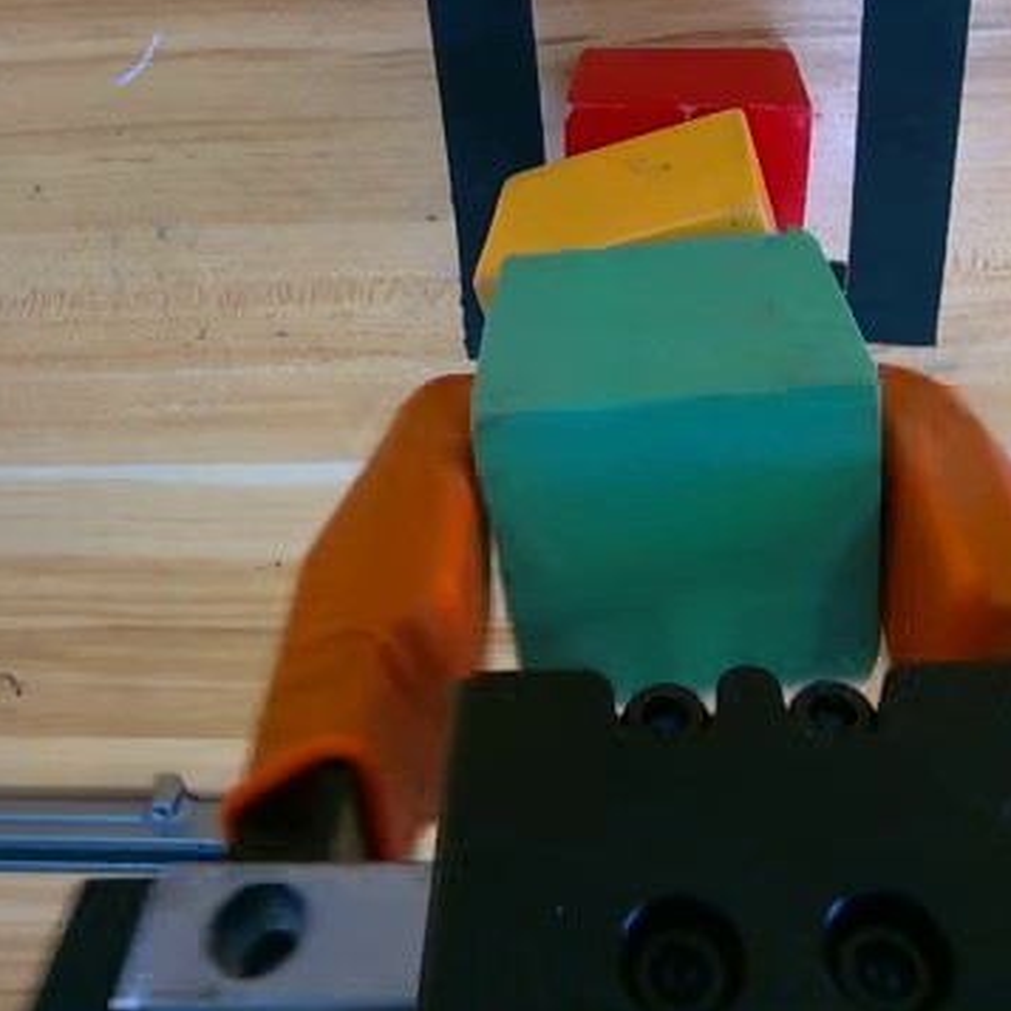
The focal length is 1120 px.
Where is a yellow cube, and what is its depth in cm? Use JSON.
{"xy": [683, 182], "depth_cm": 15.4}
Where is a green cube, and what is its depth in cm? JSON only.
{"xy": [678, 417], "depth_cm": 11.3}
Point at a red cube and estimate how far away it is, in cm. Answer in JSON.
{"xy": [627, 92], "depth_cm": 18.8}
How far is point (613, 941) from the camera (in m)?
0.063
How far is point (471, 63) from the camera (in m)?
0.217
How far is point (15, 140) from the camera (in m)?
0.229
